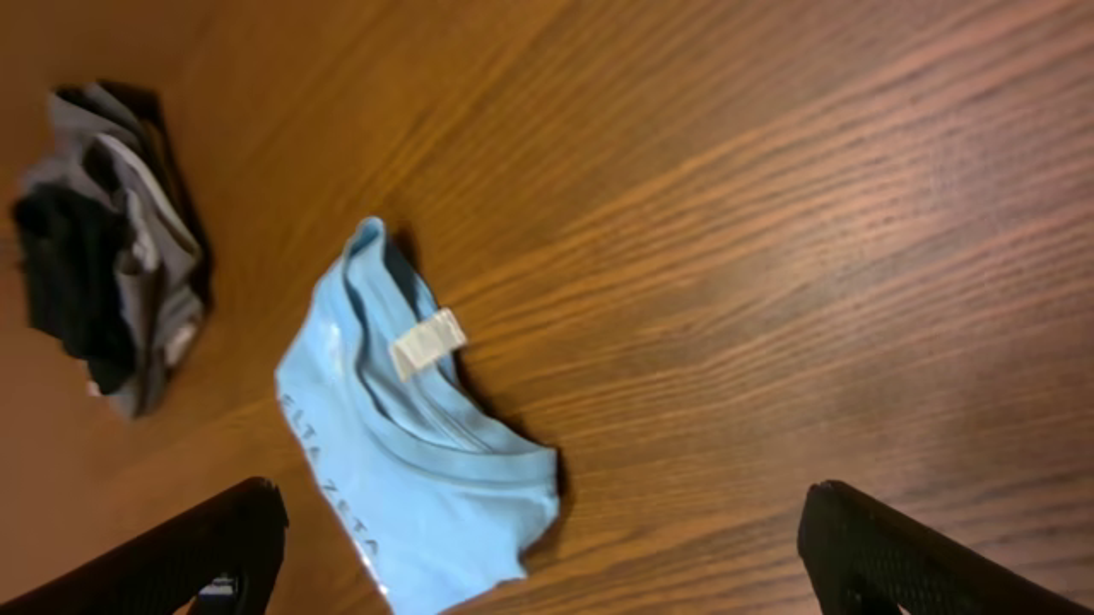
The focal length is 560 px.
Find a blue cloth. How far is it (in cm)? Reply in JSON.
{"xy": [435, 480], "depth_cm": 31.4}
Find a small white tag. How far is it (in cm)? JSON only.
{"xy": [435, 339], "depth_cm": 35.5}
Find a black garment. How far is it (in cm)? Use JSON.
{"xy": [74, 236], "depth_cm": 52.7}
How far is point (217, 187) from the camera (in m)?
0.550
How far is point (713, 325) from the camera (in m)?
0.262
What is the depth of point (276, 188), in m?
0.485
